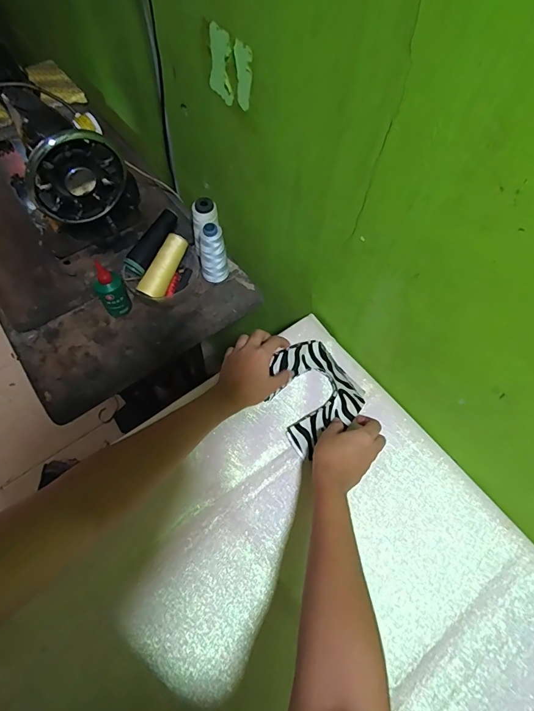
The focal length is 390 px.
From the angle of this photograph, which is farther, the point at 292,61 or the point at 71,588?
the point at 71,588

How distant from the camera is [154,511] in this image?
51.7 centimetres

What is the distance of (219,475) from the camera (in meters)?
0.539

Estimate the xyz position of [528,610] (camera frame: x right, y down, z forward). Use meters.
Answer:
(0.309, 0.302, 0.485)

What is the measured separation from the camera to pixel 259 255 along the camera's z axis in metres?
0.727

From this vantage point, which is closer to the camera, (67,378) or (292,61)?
(292,61)

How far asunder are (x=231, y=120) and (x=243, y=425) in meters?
0.441

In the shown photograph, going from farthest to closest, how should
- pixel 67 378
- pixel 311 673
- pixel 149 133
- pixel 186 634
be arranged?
pixel 149 133, pixel 67 378, pixel 186 634, pixel 311 673

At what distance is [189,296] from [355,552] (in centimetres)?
45.7

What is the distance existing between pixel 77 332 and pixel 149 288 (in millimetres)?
143

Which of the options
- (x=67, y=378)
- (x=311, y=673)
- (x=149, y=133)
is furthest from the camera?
(x=149, y=133)

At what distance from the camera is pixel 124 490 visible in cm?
39.9

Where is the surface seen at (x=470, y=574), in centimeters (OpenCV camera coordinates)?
(25.0, 27.0, 50.1)

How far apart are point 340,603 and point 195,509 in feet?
0.794

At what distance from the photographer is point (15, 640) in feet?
1.470

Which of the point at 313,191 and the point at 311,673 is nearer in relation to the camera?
the point at 311,673

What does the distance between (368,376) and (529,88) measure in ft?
1.355

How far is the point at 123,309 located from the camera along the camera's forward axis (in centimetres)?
63.9

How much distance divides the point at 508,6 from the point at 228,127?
410mm

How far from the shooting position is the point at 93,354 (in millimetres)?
620

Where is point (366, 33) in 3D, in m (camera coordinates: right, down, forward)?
(0.082, -0.267, 0.321)

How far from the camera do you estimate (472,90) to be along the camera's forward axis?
11.09 inches

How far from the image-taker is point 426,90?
30.8 centimetres
